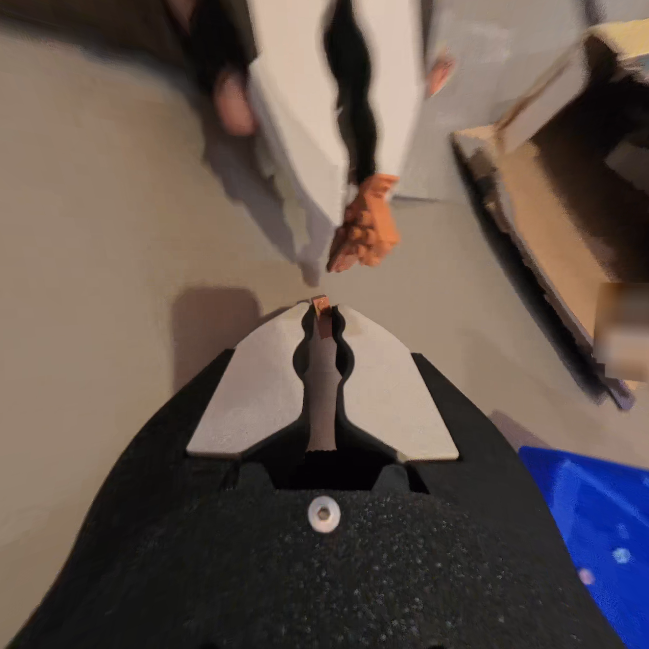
Prompt: Work out how much farther the spot at (422,206) lies from the camera than the spot at (213,159) does. Answer in a sentence.
Response: It's 3.9 cm deeper.

Prompt: Is the spot at (639,262) at a shallower depth than the spot at (45,506)? (yes/no)
Response: No

Prompt: Work out how far the spot at (437,140) is from the camera's viewpoint. Tell me briefly.
Response: Roughly 22.5 cm.

Prompt: Could you estimate how far the spot at (368,155) is from the camera? Tell me briefly.
Response: 10.7 cm or so.

Prompt: Has the spot at (261,92) got more than 6 cm of space between it and the camera? (yes/no)
Response: Yes

